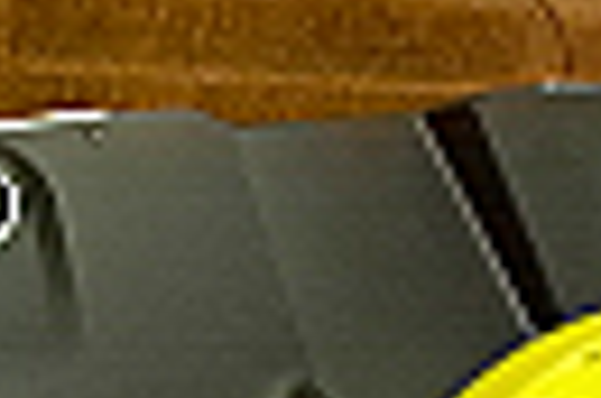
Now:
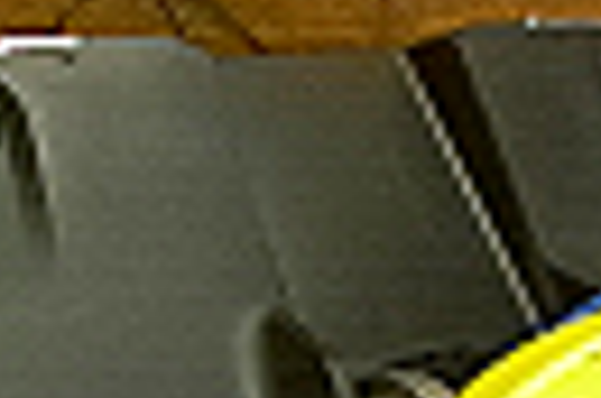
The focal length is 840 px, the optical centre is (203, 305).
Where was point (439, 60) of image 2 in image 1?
[457, 125]
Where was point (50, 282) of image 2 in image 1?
[77, 355]
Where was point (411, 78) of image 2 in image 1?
[430, 143]
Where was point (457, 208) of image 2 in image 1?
[476, 266]
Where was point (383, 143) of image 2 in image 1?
[403, 207]
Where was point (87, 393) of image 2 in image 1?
out of view
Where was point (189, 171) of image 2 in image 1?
[213, 241]
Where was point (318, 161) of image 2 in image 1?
[339, 227]
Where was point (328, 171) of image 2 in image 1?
[349, 236]
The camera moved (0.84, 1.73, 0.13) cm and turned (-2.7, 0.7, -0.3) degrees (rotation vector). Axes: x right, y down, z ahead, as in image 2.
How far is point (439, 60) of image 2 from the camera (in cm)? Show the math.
Same point in image 1: (457, 125)
Lens distortion: small
Without the rotation = (457, 125) rotated by (2.7, -0.7, 0.3) degrees = (450, 85)
Parallax in y = 85 - 60 = 25 px
Pixels from centre = 85 - 305 = -220 px
Depth = (focal length · move down - pixels from centre · move ahead) / parallax = (840 · 1.73 - (-220) · 0.13) / 25 = (1453.2 - (-28.6)) / 25 = 1481.8 / 25 = 59.3 cm
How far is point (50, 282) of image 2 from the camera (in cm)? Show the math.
Same point in image 1: (77, 355)
Lens distortion: small
Without the rotation = (77, 355) rotated by (2.7, -0.7, 0.3) degrees = (67, 315)
Parallax in y = 315 - 282 = 33 px
Pixels from centre = 315 - 305 = 10 px
Depth = (focal length · move down - pixels from centre · move ahead) / parallax = (840 · 1.73 - 10 · 0.13) / 33 = (1453.2 - 1.3) / 33 = 1451.9 / 33 = 44.0 cm
